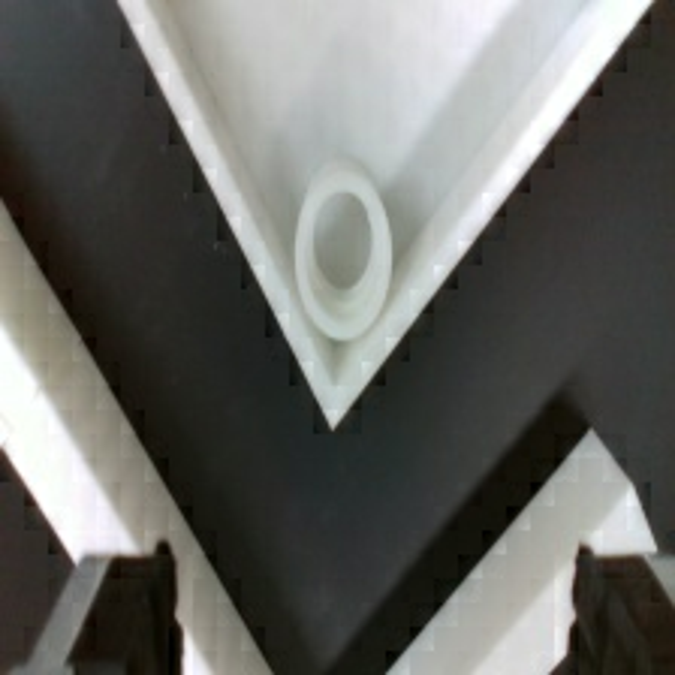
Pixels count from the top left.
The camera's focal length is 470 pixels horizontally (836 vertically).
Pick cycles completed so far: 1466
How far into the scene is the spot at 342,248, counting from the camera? About 0.179 m from the camera.
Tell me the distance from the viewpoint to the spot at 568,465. 0.199 m.
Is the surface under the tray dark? Yes, it's dark.
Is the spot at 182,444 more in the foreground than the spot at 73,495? Nope
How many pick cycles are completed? 1466 pick cycles have been completed.
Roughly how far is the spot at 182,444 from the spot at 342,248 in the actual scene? 0.080 m
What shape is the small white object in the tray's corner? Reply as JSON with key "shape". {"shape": "ring"}
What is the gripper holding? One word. Nothing
